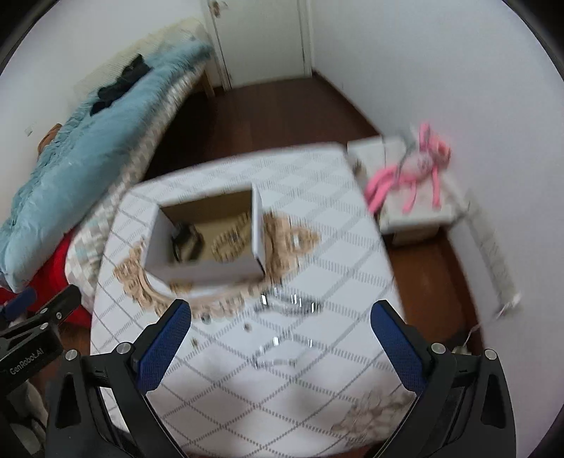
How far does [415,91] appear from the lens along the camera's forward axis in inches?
23.38

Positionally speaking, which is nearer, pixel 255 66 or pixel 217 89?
pixel 255 66

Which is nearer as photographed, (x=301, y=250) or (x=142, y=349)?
(x=142, y=349)

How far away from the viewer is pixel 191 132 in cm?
139.2

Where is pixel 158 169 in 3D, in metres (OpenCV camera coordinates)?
(-0.794, -0.454, 1.208)

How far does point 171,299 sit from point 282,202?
0.254 meters

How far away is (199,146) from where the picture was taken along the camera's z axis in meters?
1.268

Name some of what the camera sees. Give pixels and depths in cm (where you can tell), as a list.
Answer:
- black band [185,241]
- blue duvet [88,148]
- patterned table [317,405]: 21.7 cm
- pink plush toy [412,169]: 64.1 cm
- beaded bracelet [229,241]
- open cardboard box [208,270]: 28.2 cm

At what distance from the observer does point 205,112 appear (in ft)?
5.093

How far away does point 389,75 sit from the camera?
702 millimetres

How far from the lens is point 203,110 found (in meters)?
1.592

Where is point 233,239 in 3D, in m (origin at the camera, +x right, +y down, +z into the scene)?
(-0.076, -0.001, 0.349)

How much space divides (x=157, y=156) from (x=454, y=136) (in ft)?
5.514

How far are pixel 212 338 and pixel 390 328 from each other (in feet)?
0.862

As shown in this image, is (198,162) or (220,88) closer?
(198,162)

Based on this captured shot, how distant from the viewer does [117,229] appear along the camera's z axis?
0.408 meters

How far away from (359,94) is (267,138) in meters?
0.665

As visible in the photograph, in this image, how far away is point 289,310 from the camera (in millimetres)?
289
